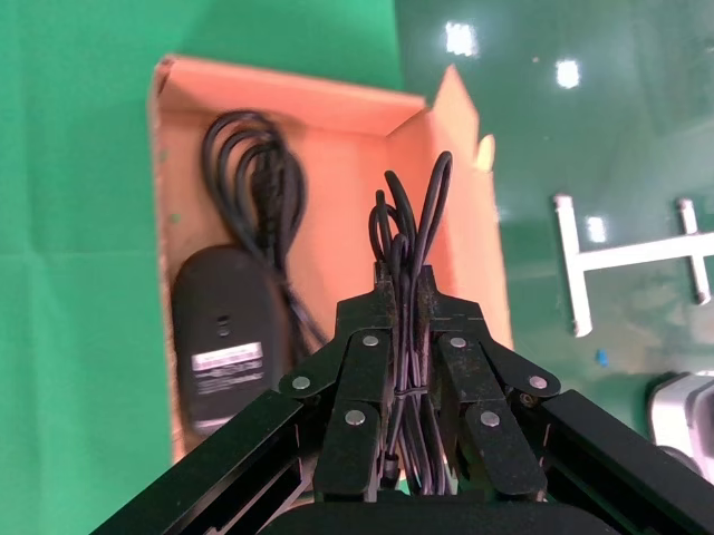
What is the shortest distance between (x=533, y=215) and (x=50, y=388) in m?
1.596

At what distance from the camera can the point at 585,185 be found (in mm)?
1835

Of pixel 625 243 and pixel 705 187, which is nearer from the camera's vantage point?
pixel 625 243

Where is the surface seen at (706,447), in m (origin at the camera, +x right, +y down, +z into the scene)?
(1.185, 0.611, 1.589)

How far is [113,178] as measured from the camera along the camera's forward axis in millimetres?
276

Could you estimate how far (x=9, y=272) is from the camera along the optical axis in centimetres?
24.2

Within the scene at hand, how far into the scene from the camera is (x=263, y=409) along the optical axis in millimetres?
94

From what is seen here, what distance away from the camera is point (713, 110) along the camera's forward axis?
249.2 cm

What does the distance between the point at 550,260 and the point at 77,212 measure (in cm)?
160.5

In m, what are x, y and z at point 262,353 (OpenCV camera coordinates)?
(-0.056, 0.052, 0.292)

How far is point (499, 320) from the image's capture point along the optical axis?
1.601 feet

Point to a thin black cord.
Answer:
[412,234]

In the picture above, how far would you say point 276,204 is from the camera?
30.8 centimetres

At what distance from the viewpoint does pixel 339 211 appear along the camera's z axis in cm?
35.3

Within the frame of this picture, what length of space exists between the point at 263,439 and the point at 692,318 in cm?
253.7

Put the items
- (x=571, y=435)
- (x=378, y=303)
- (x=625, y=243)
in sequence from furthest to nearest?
(x=625, y=243), (x=378, y=303), (x=571, y=435)

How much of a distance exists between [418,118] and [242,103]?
5.00 inches

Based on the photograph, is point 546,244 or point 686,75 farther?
point 686,75
